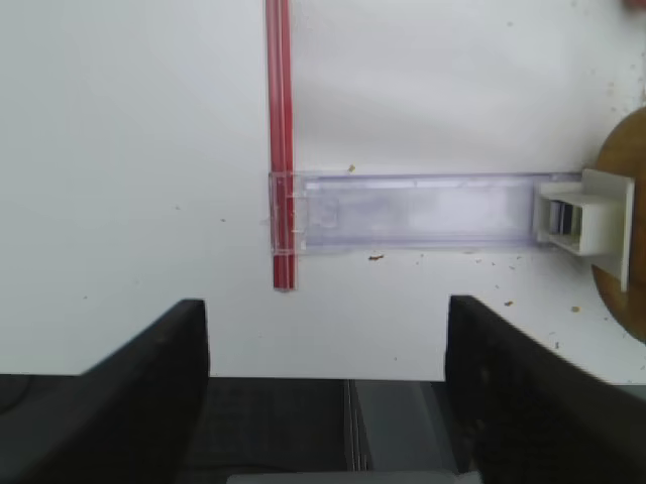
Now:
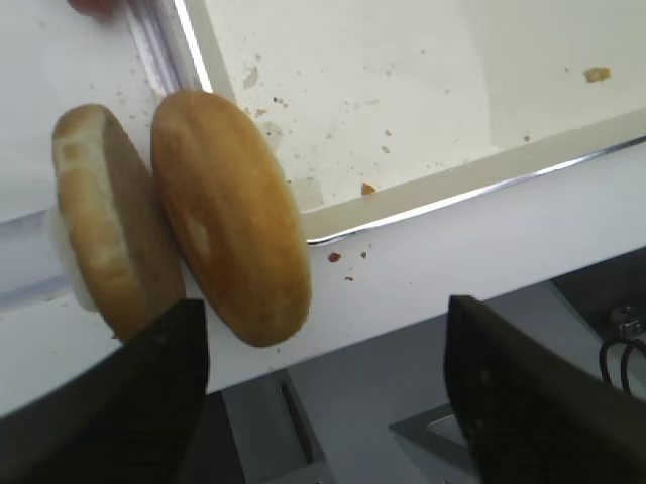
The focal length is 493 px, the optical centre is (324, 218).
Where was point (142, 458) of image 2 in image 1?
on the gripper
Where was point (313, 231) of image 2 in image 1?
out of view
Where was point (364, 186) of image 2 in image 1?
out of view
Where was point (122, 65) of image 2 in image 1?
[626, 60]
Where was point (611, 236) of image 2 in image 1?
out of view
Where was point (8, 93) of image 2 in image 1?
[518, 60]
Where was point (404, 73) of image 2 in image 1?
out of view
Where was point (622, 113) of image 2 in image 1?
out of view
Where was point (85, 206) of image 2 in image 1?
out of view
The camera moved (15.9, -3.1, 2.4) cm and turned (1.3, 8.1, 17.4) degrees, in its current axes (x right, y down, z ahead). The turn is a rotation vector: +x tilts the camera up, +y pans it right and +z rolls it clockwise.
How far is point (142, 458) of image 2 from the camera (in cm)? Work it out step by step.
Match in image 1: it moves with the camera, so can't triangulate
Depth by eye ≈ 8.2 cm
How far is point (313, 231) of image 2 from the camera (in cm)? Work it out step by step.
Match in image 1: out of view, so can't triangulate
Depth by eye ≈ 21.5 cm
